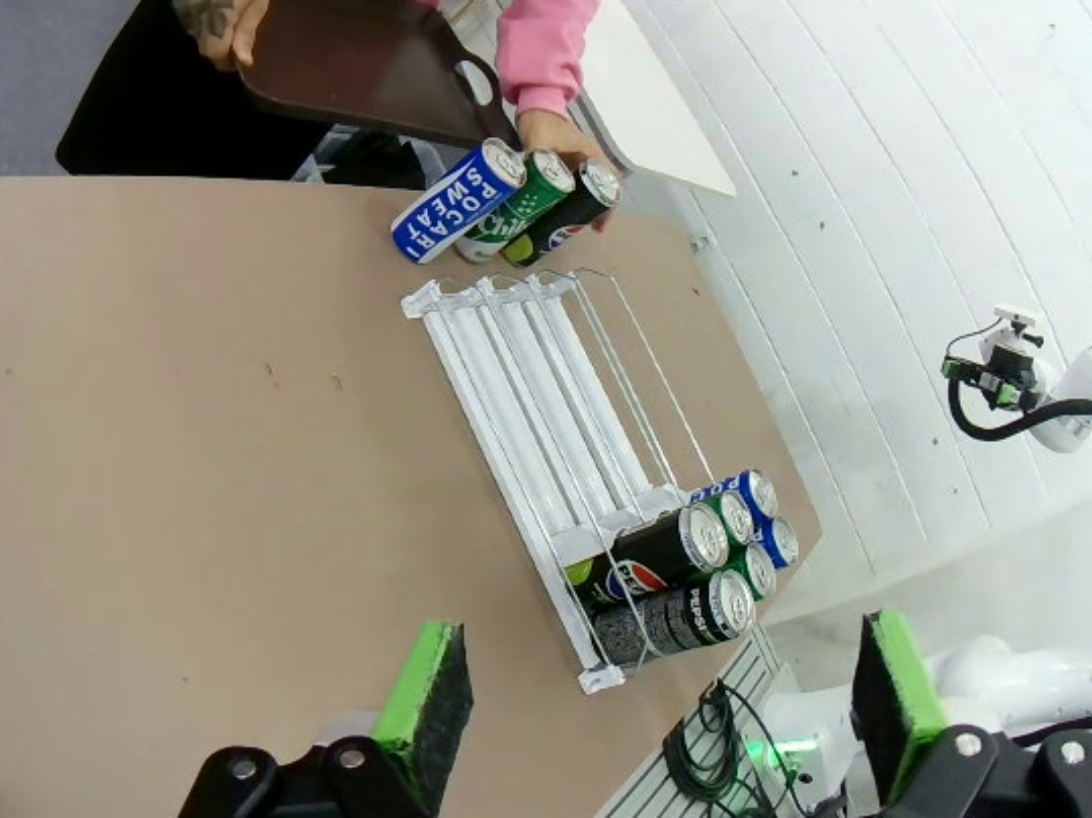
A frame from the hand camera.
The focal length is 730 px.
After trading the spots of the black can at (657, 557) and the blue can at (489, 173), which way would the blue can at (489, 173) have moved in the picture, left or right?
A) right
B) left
A
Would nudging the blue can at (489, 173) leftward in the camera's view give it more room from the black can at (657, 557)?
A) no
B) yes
B
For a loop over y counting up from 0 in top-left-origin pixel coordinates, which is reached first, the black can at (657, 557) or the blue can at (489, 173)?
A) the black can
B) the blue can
B
